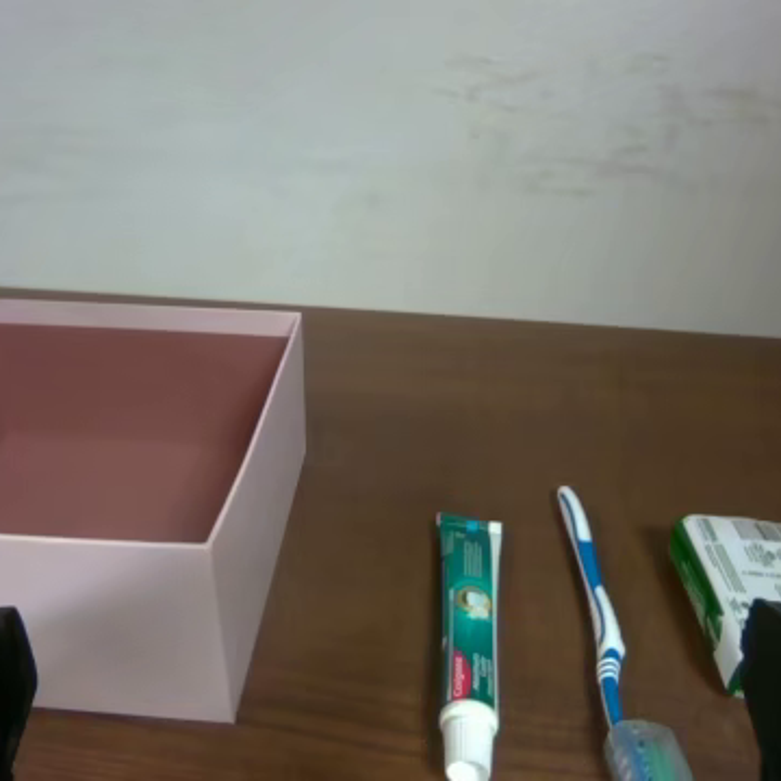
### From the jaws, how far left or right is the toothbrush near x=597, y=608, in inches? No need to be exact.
Right 4 in.

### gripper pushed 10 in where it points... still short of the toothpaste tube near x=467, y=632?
No.

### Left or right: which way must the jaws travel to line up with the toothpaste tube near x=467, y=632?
Right.

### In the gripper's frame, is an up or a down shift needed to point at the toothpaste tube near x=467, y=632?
Down.

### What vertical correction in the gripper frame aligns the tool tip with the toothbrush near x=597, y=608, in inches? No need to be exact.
Down 6 in.

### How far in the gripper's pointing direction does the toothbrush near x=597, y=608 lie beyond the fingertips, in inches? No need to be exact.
Roughly 7 in.

